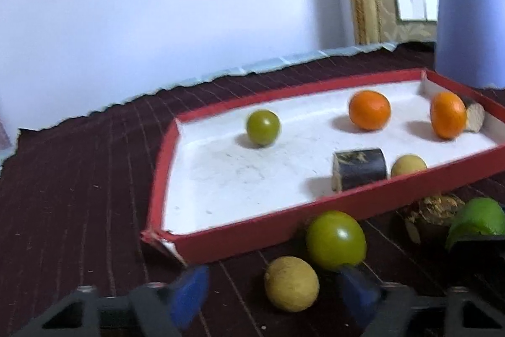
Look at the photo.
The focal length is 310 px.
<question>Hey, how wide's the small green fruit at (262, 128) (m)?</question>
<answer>Approximately 0.032 m.</answer>
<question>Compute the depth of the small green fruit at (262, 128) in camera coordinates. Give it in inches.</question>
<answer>Approximately 11.2 in.</answer>
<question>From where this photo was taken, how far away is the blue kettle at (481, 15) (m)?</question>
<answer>Approximately 0.315 m.</answer>
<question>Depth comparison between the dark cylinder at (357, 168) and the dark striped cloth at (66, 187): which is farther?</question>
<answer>The dark striped cloth.</answer>
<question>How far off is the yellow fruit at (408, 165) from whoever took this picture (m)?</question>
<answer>Approximately 0.199 m.</answer>
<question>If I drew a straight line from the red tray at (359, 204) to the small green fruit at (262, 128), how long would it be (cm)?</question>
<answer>Approximately 13.6 cm.</answer>
